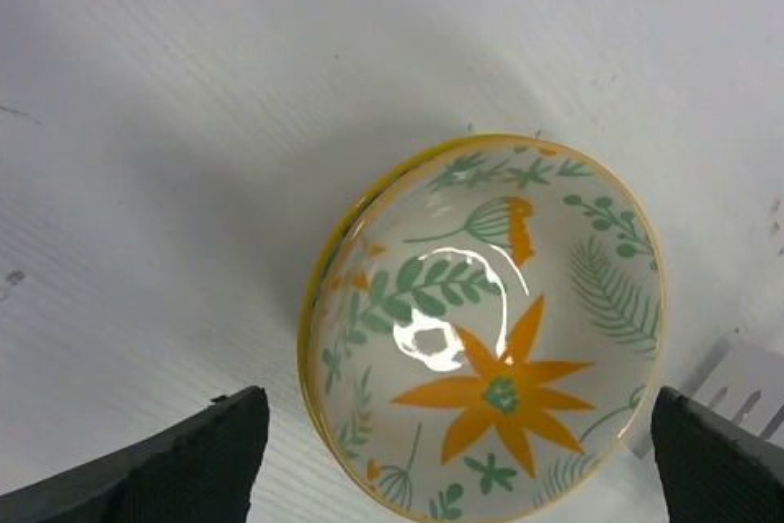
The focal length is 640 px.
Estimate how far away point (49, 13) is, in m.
0.176
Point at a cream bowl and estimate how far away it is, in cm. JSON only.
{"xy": [485, 330], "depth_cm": 24.2}
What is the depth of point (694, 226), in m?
0.289
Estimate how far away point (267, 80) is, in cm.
20.2
